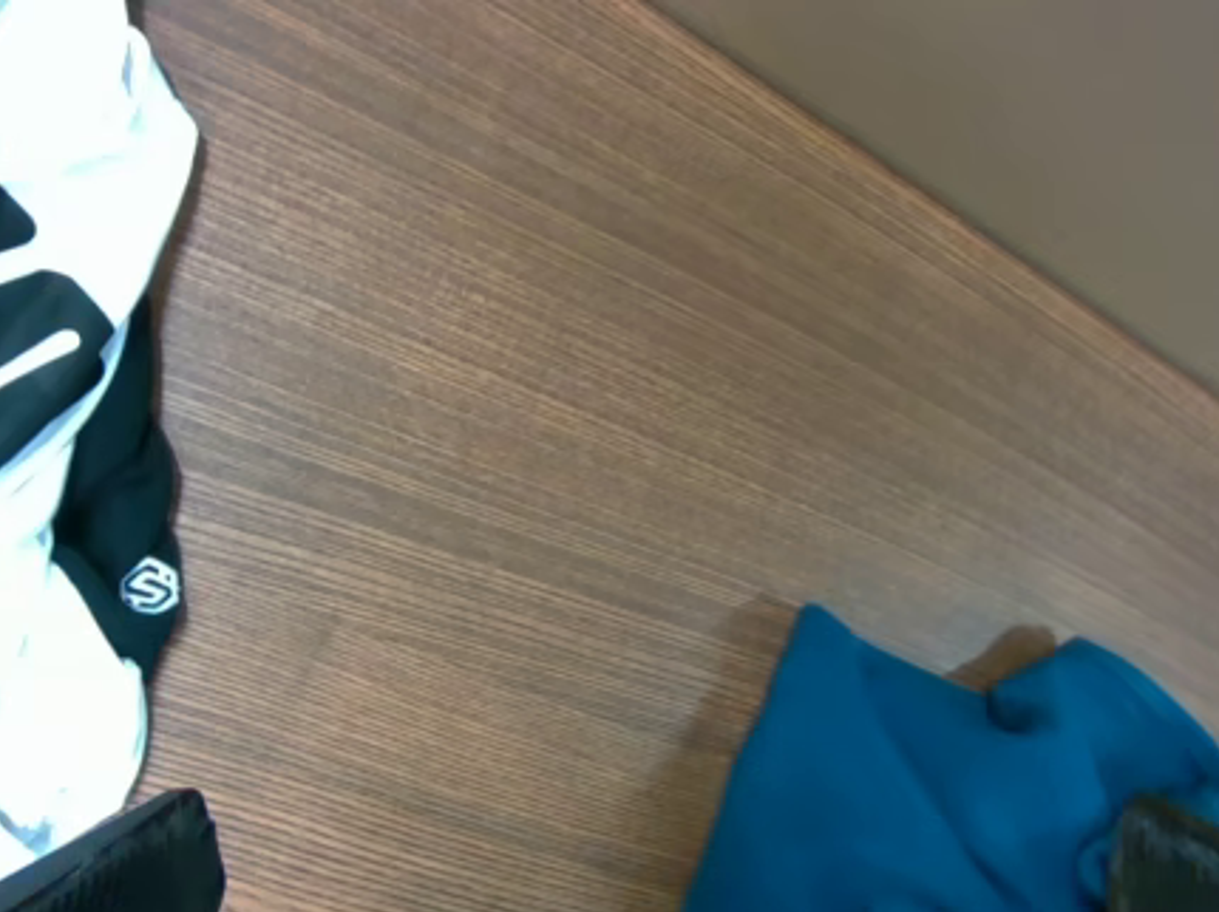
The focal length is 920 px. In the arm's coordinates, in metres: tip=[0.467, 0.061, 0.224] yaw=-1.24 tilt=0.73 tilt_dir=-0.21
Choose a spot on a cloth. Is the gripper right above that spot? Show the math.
Cloth: at (905, 865)
Spot straight below the gripper: (373, 708)
Error right in the image: about 0.198 m
Error up in the image: about -0.062 m
Image right, in the arm's axes = (cos(yaw), sin(yaw)) = (cos(-1.24), sin(-1.24)) = (0.325, -0.946)
Image up, in the arm's axes = (-sin(yaw), cos(yaw)) = (0.946, 0.325)
Move = error right * image right + error up * image up = 0.198 * (0.325, -0.946) + (-0.062) * (0.946, 0.325) = (0.006, -0.207) m
Goal = tip + move = (0.467, 0.061) + (0.006, -0.207) = (0.473, -0.146) m
Length of the move = sqrt(0.006^2 + (-0.207)^2) = 0.207 m
Lined up (within 0.02 m)? 0.207 >= 0.02, so no
